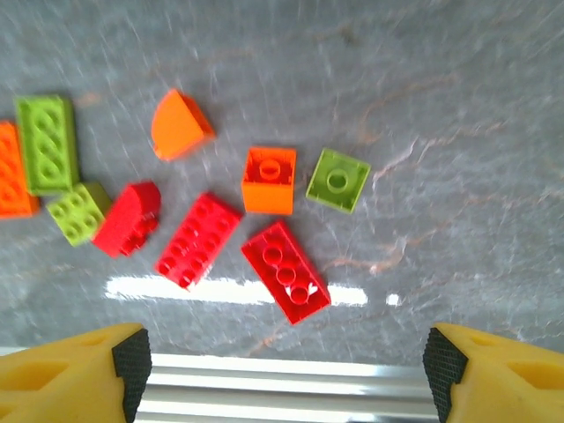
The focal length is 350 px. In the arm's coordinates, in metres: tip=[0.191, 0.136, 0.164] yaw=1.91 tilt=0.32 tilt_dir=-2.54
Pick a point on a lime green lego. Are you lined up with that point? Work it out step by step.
Lime green lego: at (339, 176)
Spot straight below the gripper: (305, 228)
Gap right in the image: about 0.022 m
Gap up in the image: about 0.037 m
Image right, in the arm's axes = (cos(yaw), sin(yaw)) = (cos(1.91), sin(1.91)) = (-0.333, 0.943)
Image up, in the arm's axes = (-sin(yaw), cos(yaw)) = (-0.943, -0.333)
Move = gap right * image right + gap up * image up = 0.022 * (-0.333, 0.943) + 0.037 * (-0.943, -0.333) = (-0.042, 0.008) m
Target = tip + move = (0.191, 0.136) + (-0.042, 0.008) = (0.149, 0.144) m
Length of the move = sqrt((-0.042)^2 + 0.008^2) = 0.043 m
Lined up (within 0.02 m)? 0.043 >= 0.02, so no
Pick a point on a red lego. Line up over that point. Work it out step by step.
Red lego: at (298, 290)
Spot straight below the gripper: (305, 228)
Gap right in the image: about -0.004 m
Gap up in the image: about -0.040 m
Image right, in the arm's axes = (cos(yaw), sin(yaw)) = (cos(1.91), sin(1.91)) = (-0.333, 0.943)
Image up, in the arm's axes = (-sin(yaw), cos(yaw)) = (-0.943, -0.333)
Move = gap right * image right + gap up * image up = -0.004 * (-0.333, 0.943) + (-0.040) * (-0.943, -0.333) = (0.039, 0.010) m
Target = tip + move = (0.191, 0.136) + (0.039, 0.010) = (0.230, 0.146) m
Length of the move = sqrt(0.039^2 + 0.010^2) = 0.040 m
Already lined up (within 0.02 m)? 0.040 >= 0.02, so no
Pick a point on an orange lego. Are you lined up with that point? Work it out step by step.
Orange lego: at (181, 128)
Spot straight below the gripper: (305, 228)
Gap right in the image: about -0.074 m
Gap up in the image: about 0.067 m
Image right, in the arm's axes = (cos(yaw), sin(yaw)) = (cos(1.91), sin(1.91)) = (-0.333, 0.943)
Image up, in the arm's axes = (-sin(yaw), cos(yaw)) = (-0.943, -0.333)
Move = gap right * image right + gap up * image up = -0.074 * (-0.333, 0.943) + 0.067 * (-0.943, -0.333) = (-0.039, -0.092) m
Target = tip + move = (0.191, 0.136) + (-0.039, -0.092) = (0.152, 0.044) m
Length of the move = sqrt((-0.039)^2 + (-0.092)^2) = 0.100 m
Lined up (within 0.02 m)? 0.100 >= 0.02, so no
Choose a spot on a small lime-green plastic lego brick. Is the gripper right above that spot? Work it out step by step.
Small lime-green plastic lego brick: at (46, 121)
Spot straight below the gripper: (305, 228)
Gap right in the image: about -0.176 m
Gap up in the image: about 0.075 m
Image right, in the arm's axes = (cos(yaw), sin(yaw)) = (cos(1.91), sin(1.91)) = (-0.333, 0.943)
Image up, in the arm's axes = (-sin(yaw), cos(yaw)) = (-0.943, -0.333)
Move = gap right * image right + gap up * image up = -0.176 * (-0.333, 0.943) + 0.075 * (-0.943, -0.333) = (-0.012, -0.191) m
Target = tip + move = (0.191, 0.136) + (-0.012, -0.191) = (0.179, -0.055) m
Length of the move = sqrt((-0.012)^2 + (-0.191)^2) = 0.191 m
Lined up (within 0.02 m)? 0.191 >= 0.02, so no
